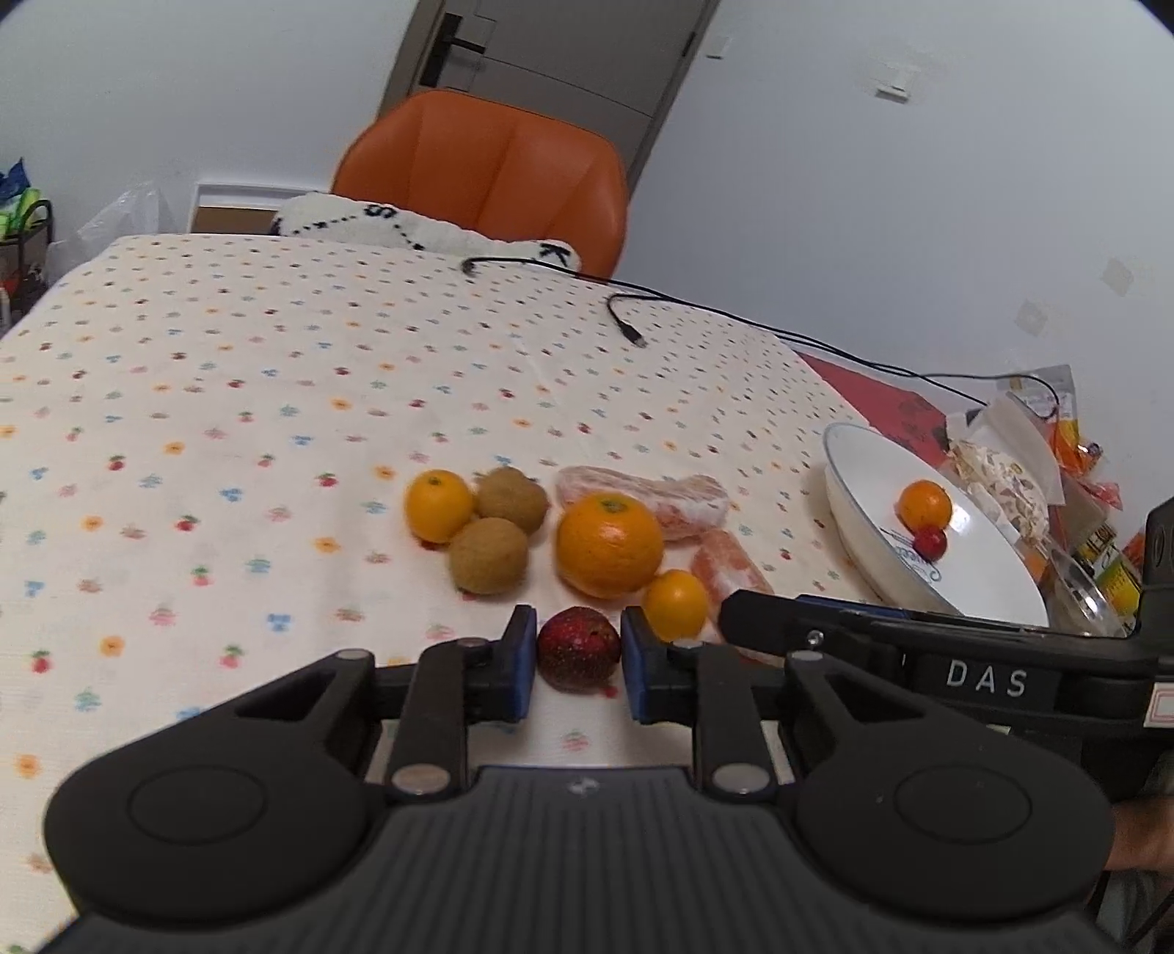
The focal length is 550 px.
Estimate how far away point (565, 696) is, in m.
0.159
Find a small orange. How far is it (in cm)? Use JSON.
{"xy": [676, 605], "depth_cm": 18.0}
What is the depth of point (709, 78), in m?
1.303
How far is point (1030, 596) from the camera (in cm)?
27.9
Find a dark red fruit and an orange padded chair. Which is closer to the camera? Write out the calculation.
Dark red fruit: pixel (579, 649), depth ≈ 14.0 cm
Orange padded chair: pixel (483, 158), depth ≈ 76.5 cm
Compare the depths: 14.0 < 76.5
Answer: dark red fruit
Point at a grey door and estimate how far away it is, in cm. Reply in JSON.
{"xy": [529, 52], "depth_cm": 120.1}
